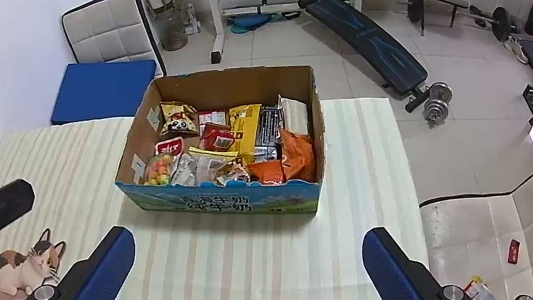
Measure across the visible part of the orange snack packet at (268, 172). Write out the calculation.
Physical size ≈ 5.7 cm
Endpoints: (250, 175), (282, 171)
Size in pixels = √((282 - 250)² + (175 - 171)²) = 32 px
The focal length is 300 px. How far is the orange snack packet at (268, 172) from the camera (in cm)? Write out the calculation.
Distance from the camera = focal length × physical size / size in pixels = 300 × 5.7 / 32 = 53.4 cm
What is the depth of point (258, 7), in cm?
196.9
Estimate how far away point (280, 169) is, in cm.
51.1
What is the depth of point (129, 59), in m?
1.189
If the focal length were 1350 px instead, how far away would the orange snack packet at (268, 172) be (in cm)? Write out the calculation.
Distance from the camera = focal length × physical size / size in pixels = 1350 × 5.7 / 32 = 240.5 cm
